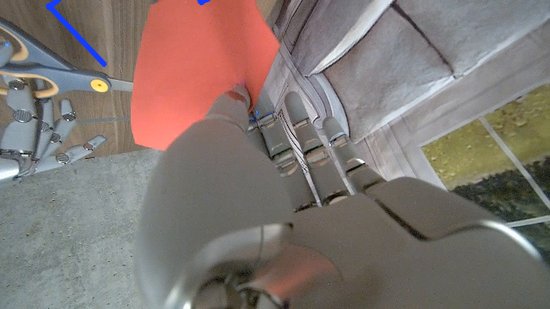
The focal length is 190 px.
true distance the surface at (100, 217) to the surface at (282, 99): 70.7 cm.
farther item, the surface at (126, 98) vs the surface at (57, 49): The surface at (126, 98).
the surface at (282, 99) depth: 55.4 cm.
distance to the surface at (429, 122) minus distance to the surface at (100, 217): -34.3 cm.
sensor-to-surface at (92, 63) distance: 41.6 cm.
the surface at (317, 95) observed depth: 45.5 cm.
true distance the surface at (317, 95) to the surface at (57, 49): 53.0 cm.
